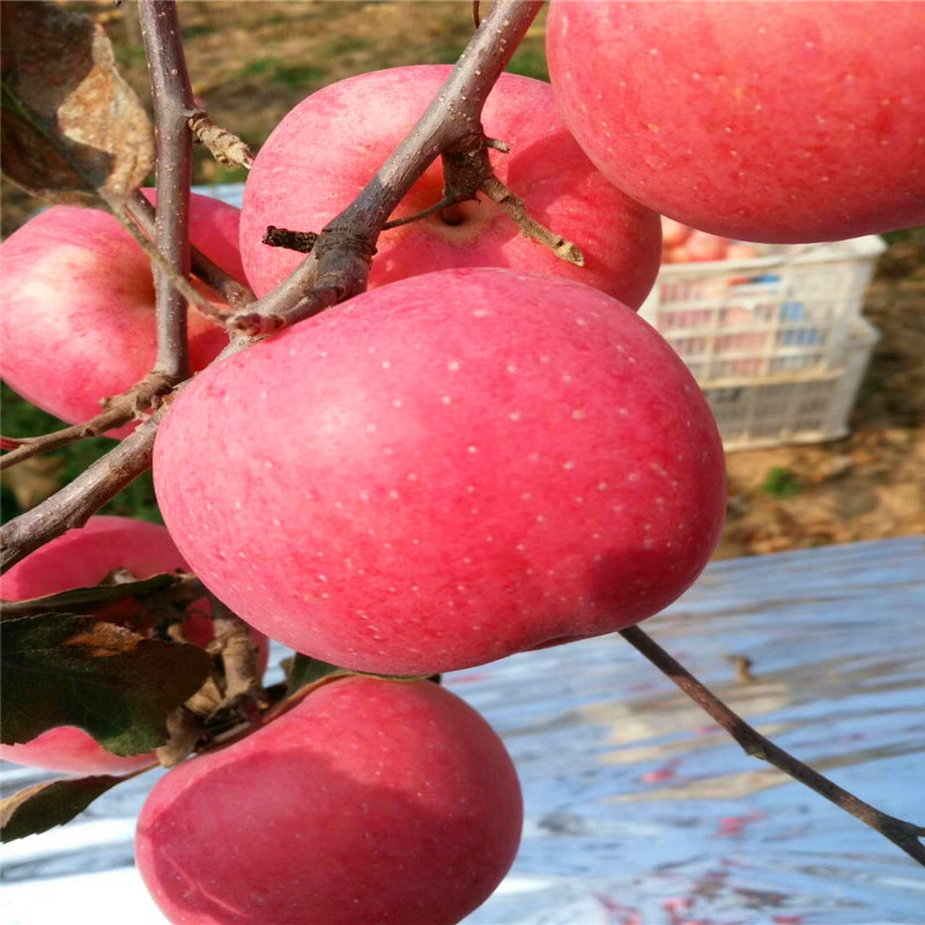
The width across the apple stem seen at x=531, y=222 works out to 0.3 centimetres.
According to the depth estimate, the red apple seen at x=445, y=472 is 24.7 centimetres from the camera.
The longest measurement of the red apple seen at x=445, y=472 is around 8.6 centimetres.
